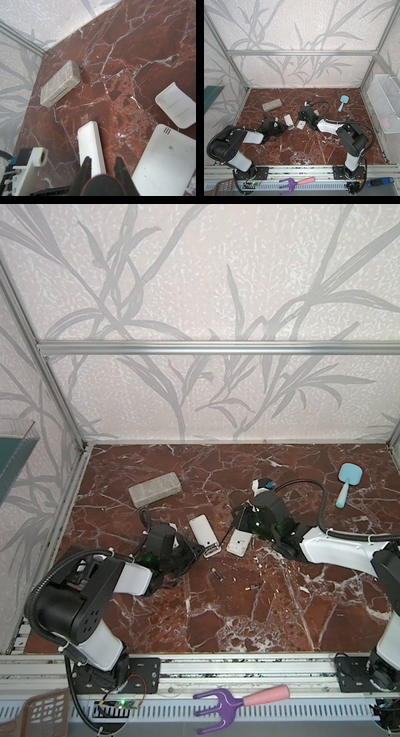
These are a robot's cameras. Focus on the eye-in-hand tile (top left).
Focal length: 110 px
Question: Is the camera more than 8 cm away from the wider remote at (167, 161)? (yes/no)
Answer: yes

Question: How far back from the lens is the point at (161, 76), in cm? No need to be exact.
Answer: about 18 cm

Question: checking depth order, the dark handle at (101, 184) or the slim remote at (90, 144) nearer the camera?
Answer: the dark handle

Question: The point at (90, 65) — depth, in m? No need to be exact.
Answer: about 0.31 m

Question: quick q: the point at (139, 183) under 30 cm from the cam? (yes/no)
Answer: yes

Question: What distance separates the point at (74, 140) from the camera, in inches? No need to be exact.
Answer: about 10 in

